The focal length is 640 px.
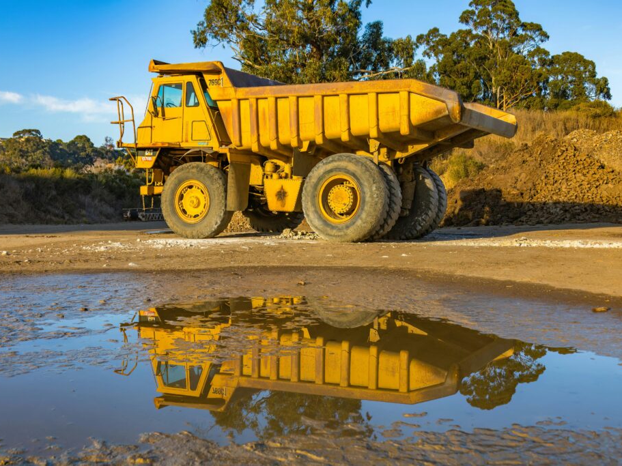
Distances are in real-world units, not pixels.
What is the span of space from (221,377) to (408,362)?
3.48 ft

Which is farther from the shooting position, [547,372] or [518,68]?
[518,68]

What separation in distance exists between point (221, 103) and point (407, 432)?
1034 cm

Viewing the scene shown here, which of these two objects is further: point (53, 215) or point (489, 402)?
point (53, 215)

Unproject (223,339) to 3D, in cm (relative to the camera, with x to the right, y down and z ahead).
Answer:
(-57, 69, 417)

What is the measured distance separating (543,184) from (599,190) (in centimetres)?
143

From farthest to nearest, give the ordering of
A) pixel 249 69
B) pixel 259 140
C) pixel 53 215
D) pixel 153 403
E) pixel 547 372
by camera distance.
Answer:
1. pixel 249 69
2. pixel 53 215
3. pixel 259 140
4. pixel 547 372
5. pixel 153 403

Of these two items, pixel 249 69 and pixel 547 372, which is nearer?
pixel 547 372

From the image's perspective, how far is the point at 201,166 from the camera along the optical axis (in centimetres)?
1301

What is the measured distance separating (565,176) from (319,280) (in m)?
13.3

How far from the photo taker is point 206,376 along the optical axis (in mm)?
3303

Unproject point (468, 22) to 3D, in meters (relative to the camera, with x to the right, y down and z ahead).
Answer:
(11.84, -15.85, 48.53)

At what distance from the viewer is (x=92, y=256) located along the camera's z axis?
947cm

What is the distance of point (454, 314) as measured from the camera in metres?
5.05

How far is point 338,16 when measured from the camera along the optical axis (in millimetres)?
30334

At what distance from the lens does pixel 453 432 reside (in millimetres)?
2533

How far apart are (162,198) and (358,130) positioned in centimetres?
462

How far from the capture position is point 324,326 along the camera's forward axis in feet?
15.1

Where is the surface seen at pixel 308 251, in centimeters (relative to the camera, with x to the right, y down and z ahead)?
(-3, 29, 1008)

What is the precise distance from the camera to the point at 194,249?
10.5 m

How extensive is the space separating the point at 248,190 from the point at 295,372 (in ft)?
32.4

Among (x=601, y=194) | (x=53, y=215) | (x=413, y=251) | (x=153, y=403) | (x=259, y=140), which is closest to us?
(x=153, y=403)

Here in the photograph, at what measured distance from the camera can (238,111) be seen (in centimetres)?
1194
